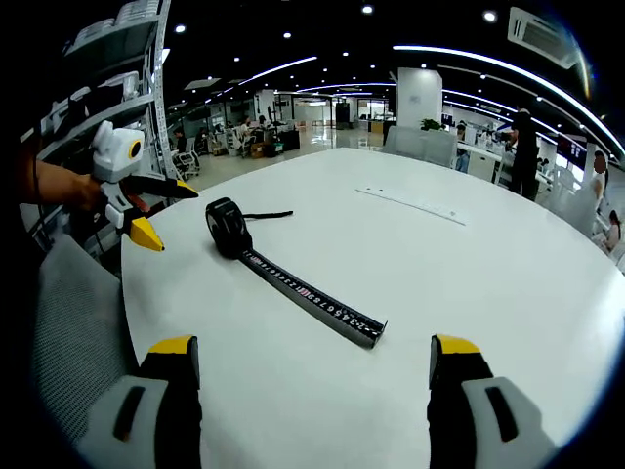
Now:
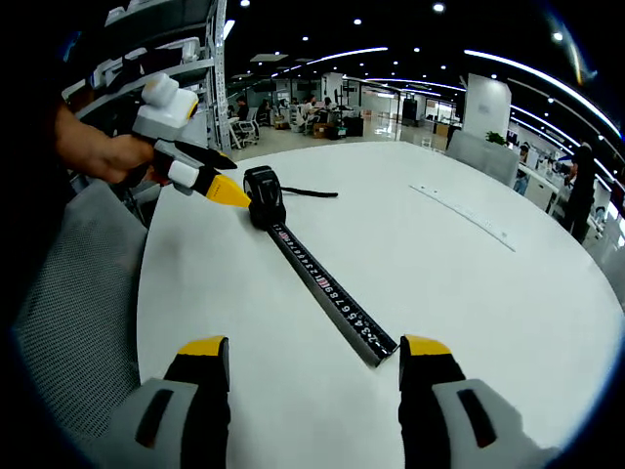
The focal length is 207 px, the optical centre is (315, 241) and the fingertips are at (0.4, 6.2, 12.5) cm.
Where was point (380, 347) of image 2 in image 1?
[370, 331]
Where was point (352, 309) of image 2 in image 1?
[335, 307]
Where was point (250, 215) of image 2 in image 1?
[217, 247]
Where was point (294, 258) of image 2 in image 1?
[271, 277]
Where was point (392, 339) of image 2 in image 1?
[378, 322]
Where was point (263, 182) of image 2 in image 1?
[226, 213]
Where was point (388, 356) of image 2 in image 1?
[379, 336]
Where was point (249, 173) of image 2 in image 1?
[211, 207]
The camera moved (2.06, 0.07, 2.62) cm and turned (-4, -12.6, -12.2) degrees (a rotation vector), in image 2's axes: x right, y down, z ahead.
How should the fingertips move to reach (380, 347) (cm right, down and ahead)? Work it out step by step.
In image 1: (370, 331)
Lens distortion: too large to triangulate
Estimated depth ≈ 15.5 cm
Right of the camera ≈ 5.6 cm
Down from the camera ≈ 9.1 cm
From the fingertips = (right, down, depth) - fingertips = (5.6, 9.1, 15.5) - (0.4, 6.2, 12.5) = (5.2, 2.9, 3.0) cm
Would the fingertips close on that exact spot? no
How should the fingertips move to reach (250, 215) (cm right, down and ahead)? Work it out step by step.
In image 1: (217, 247)
Lens distortion: too large to triangulate
Estimated depth ≈ 33.1 cm
Right of the camera ≈ -10.8 cm
Down from the camera ≈ -4.3 cm
From the fingertips = (right, down, depth) - fingertips = (-10.8, -4.3, 33.1) - (0.4, 6.2, 12.5) = (-11.2, -10.5, 20.6) cm
Would the fingertips close on that exact spot? no
